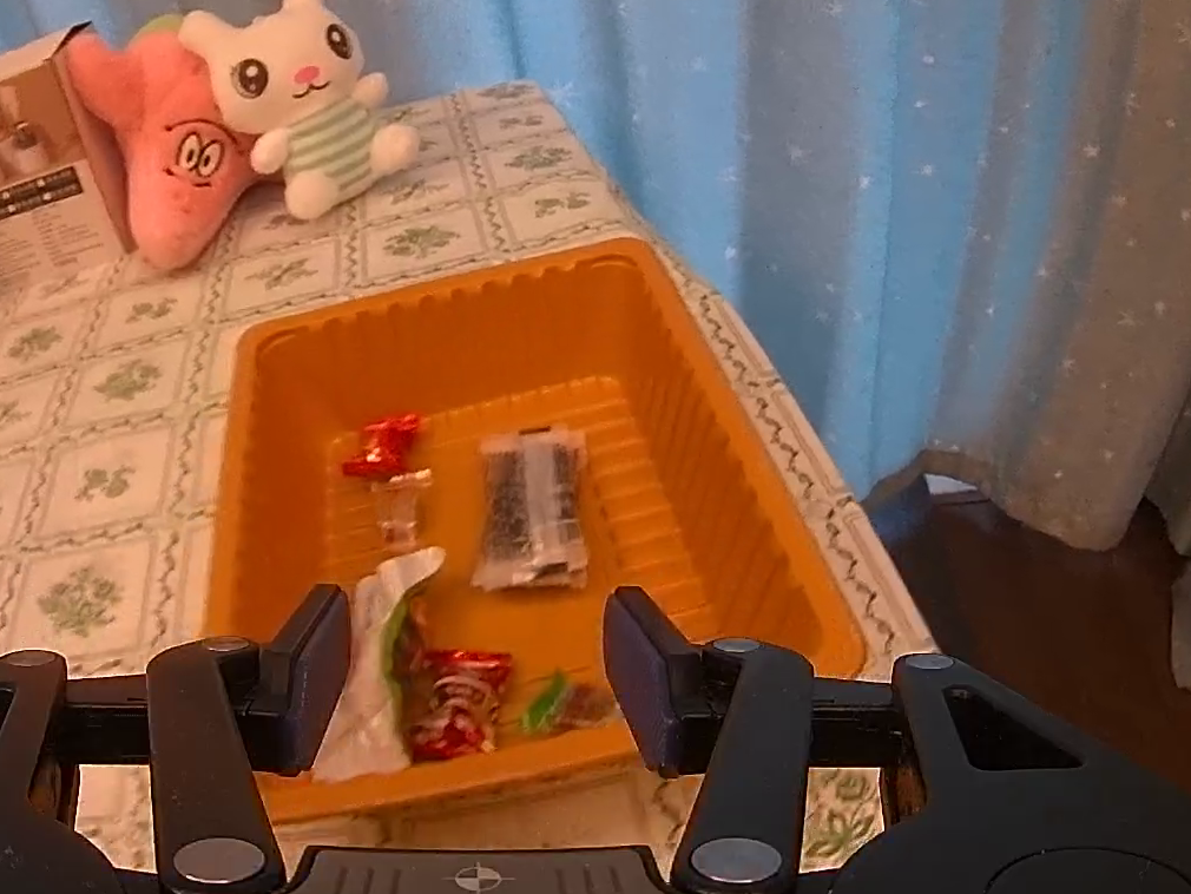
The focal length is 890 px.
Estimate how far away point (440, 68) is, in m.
0.836
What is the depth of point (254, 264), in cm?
63.4
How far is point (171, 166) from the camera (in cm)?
65.3
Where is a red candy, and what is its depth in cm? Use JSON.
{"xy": [390, 438], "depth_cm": 43.4}
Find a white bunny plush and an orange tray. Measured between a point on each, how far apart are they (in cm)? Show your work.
White bunny plush: at (285, 77), depth: about 61.5 cm
Orange tray: at (586, 337), depth: about 46.1 cm
Gap across the image: about 28.4 cm
Depth gap = 61.5 - 46.1 = 15.4 cm
Straight-line distance = sqrt(gap across the image^2 + depth gap^2) = sqrt(28.4^2 + 15.4^2) = 32.3 cm
